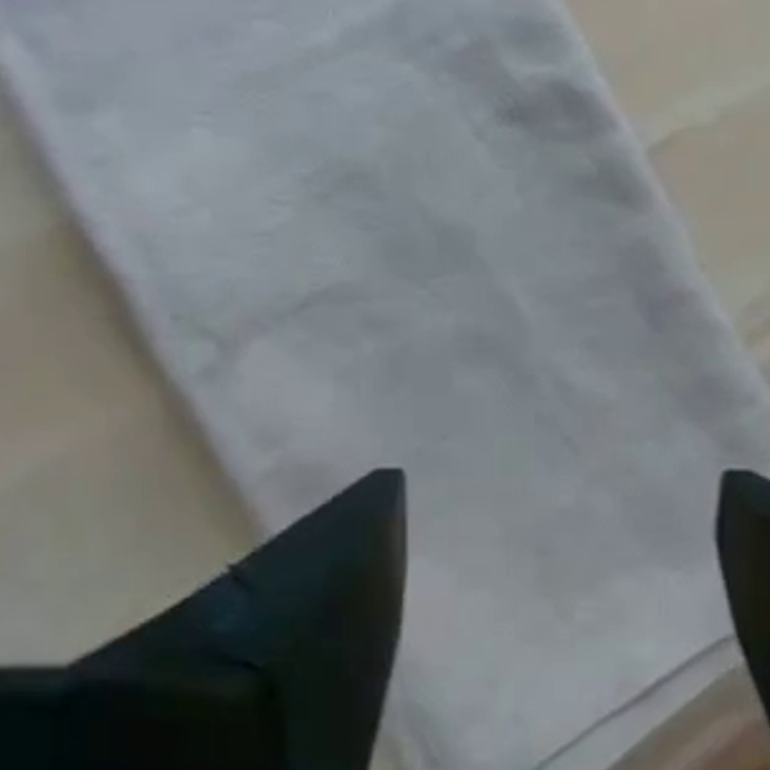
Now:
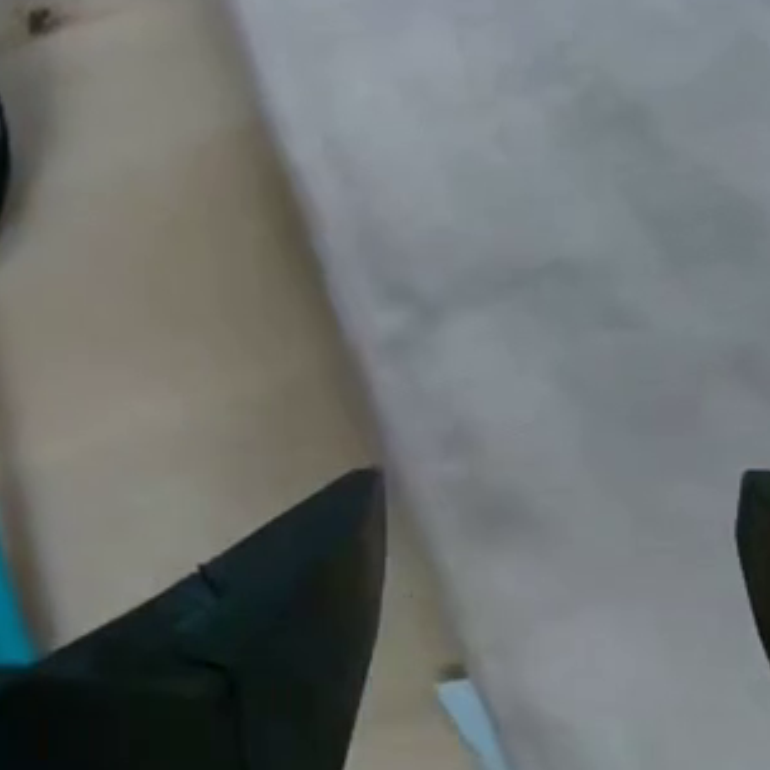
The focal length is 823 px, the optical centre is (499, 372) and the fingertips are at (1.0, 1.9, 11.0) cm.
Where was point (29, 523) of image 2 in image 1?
out of view
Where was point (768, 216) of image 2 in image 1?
[474, 236]
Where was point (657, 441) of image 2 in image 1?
[426, 412]
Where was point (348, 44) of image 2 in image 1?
[135, 152]
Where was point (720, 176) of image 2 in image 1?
[432, 212]
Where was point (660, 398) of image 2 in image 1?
[421, 379]
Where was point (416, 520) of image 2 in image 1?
[247, 504]
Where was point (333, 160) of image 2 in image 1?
[135, 240]
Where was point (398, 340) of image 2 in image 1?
[210, 368]
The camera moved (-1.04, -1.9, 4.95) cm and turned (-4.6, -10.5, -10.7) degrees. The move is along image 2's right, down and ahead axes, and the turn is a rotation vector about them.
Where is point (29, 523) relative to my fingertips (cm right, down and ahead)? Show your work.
Same point in image 1: out of view, so can't triangulate
Estimated depth ≈ 14.8 cm
Right of the camera = (x - centre x) · depth / focal length = (29 - 499) · 14.8 / 823 = -8.5 cm
Down from the camera = (y - centre y) · depth / focal length = (523 - 372) · 14.8 / 823 = 2.7 cm
Offset = (right, down, depth) - fingertips = (-8.5, 2.7, 14.8) - (1.0, 1.9, 11.0) = (-9.5, 0.8, 3.8) cm
Would the fingertips close on that exact spot? no
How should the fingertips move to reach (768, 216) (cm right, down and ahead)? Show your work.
Same point in image 1: (474, 236)
Lens distortion: small
Corrected for the turn = (474, 236) rotated by (4.6, 10.5, 10.7) degrees = (659, 177)
Parallax in x = 659 - 768 = -109 px
Pixels from centre = 659 - 499 = 160 px
Depth = (focal length · move right - pixels from centre · move ahead) / parallax = (823 · (-1.04) - 160 · 4.95) / (-109) = (-855.92 - 792) / (-109) = -1647.92 / (-109) = 15.1 cm
Right of the camera = (x - centre x) · depth / focal length = (768 - 499) · 15.1 / 823 = 4.9 cm
Down from the camera = (y - centre y) · depth / focal length = (216 - 372) · 15.1 / 823 = -2.9 cm
Offset = (right, down, depth) - fingertips = (4.9, -2.9, 15.1) - (1.0, 1.9, 11.0) = (3.9, -4.8, 4.1) cm
Would the fingertips close on that exact spot? no
